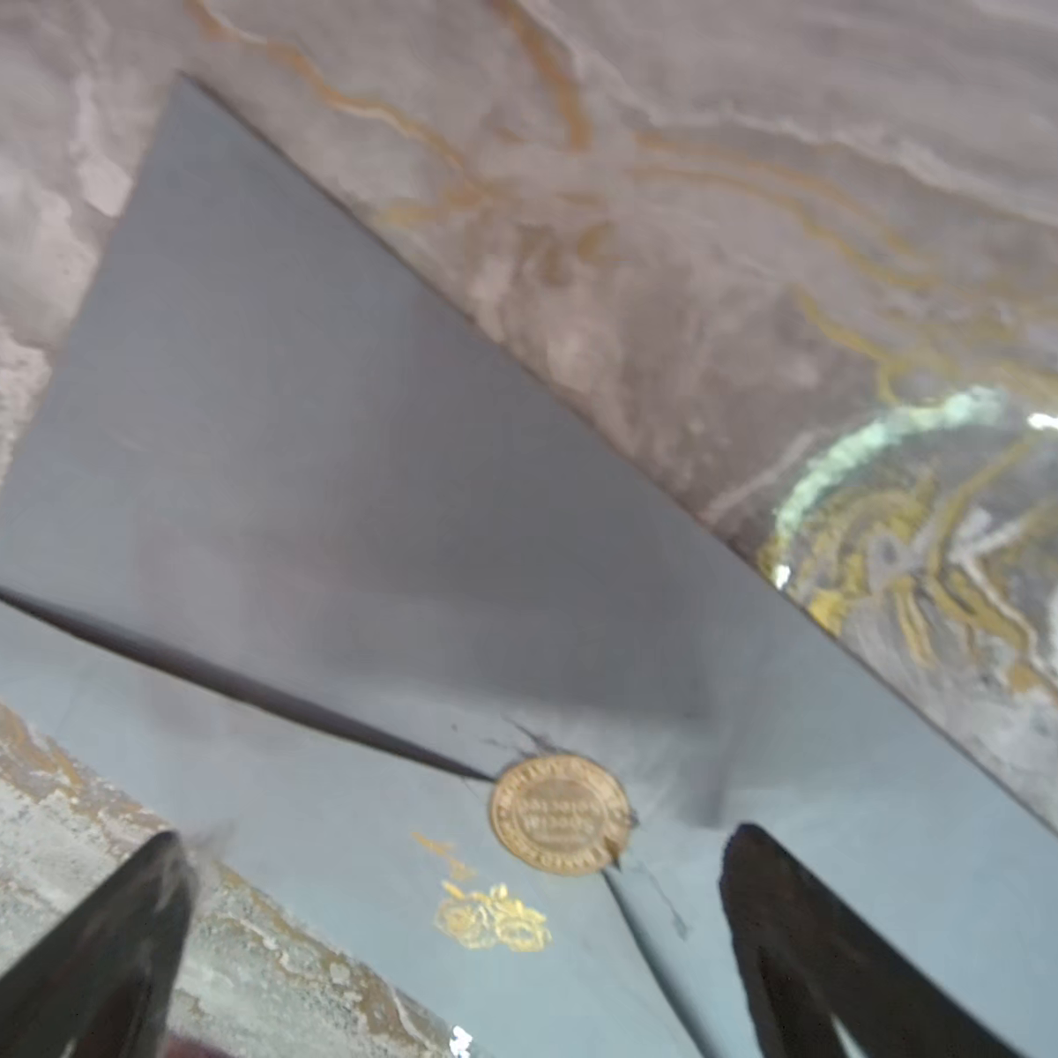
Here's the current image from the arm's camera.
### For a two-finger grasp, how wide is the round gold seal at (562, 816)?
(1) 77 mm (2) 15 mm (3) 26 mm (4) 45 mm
(3)

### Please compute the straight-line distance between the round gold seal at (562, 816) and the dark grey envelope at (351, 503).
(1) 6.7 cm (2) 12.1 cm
(1)

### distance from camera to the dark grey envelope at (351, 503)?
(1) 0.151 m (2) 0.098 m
(2)

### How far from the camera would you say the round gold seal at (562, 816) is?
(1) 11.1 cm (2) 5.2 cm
(1)

